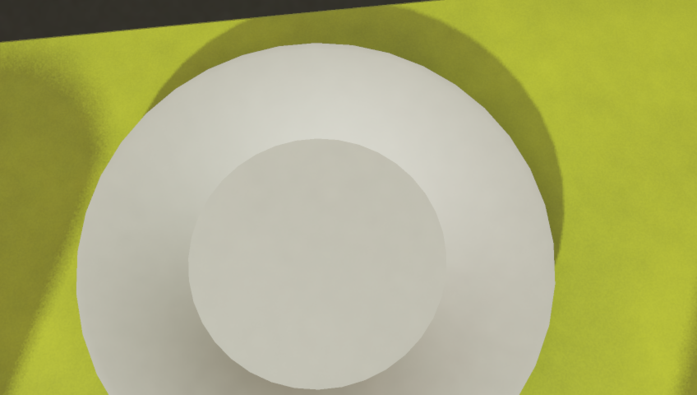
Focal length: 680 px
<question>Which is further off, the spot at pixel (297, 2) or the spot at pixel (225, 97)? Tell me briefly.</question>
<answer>the spot at pixel (297, 2)</answer>
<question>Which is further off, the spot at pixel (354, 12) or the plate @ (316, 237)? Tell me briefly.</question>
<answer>the spot at pixel (354, 12)</answer>
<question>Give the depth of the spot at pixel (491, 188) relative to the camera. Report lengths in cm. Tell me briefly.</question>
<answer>Estimated at 25.9cm.</answer>
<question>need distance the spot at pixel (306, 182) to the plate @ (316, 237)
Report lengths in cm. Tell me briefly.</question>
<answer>approx 2.3cm</answer>
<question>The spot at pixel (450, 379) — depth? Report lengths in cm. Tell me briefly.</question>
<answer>23.5cm or so.</answer>
